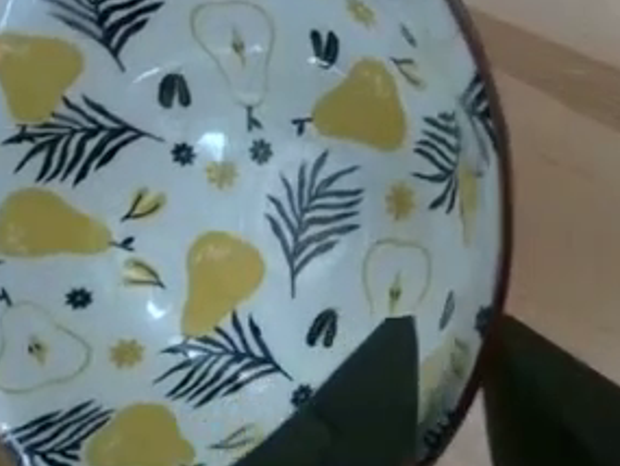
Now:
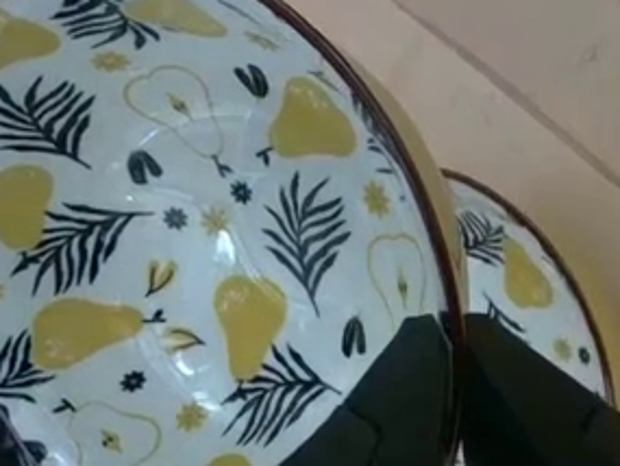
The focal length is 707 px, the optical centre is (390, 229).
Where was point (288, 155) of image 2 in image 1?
moved
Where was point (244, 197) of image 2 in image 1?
moved
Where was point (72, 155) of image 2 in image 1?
moved
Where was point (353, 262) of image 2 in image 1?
moved
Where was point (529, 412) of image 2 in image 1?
on the gripper
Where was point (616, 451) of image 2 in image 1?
on the gripper
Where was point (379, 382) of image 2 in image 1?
on the gripper
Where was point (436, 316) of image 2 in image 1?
on the gripper
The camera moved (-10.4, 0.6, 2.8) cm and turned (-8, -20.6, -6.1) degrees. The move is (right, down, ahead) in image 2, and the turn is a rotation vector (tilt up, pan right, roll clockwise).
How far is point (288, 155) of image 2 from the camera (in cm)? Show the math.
Match in image 1: it moved, so can't triangulate
Depth ≈ 14.5 cm
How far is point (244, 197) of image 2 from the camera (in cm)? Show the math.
Match in image 1: it moved, so can't triangulate
Depth ≈ 15.6 cm
